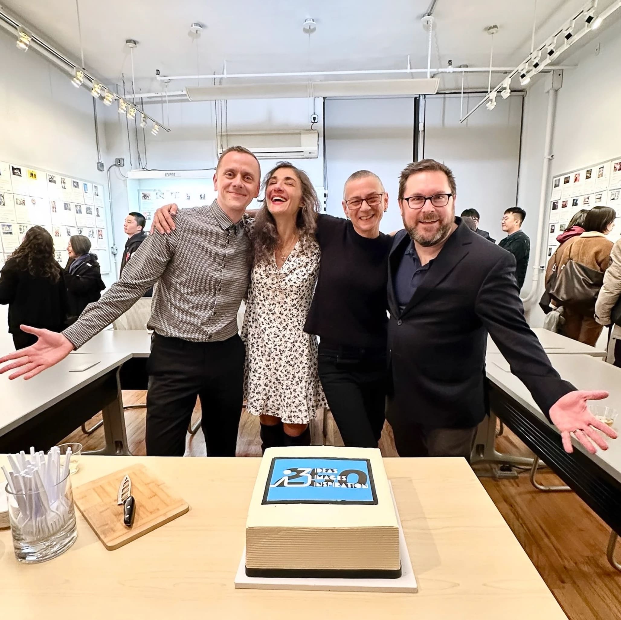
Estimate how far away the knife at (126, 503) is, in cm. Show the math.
Edge pixels: (122, 479), (132, 526)
Actual span across the view: about 10.9 cm
Span in the image = sqrt((132 - 122)^2 + (526 - 479)^2) = 48 px
Focal length: about 410 px
Distance = focal length * actual span / span in the image = 410 * 10.9 / 48 = 93.1 cm
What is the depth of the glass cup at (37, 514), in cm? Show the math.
Edge pixels: (37, 490), (46, 561)
Actual span across the view: about 13.6 cm
Span in the image = sqrt((46 - 37)^2 + (561 - 490)^2) = 72 px
Distance = focal length * actual span / span in the image = 410 * 13.6 / 72 = 77.4 cm
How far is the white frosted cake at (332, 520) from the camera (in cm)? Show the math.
Edge pixels: (245, 524), (398, 524)
Actual span across the view: about 27.1 cm
Span in the image = 398 - 245 = 153 px
Distance = focal length * actual span / span in the image = 410 * 27.1 / 153 = 72.6 cm
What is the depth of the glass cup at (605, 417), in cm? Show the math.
Edge pixels: (589, 407), (615, 419)
Actual span across the view: about 10.0 cm
Span in the image = sqrt((615 - 589)^2 + (419 - 407)^2) = 29 px
Distance = focal length * actual span / span in the image = 410 * 10.0 / 29 = 141.4 cm
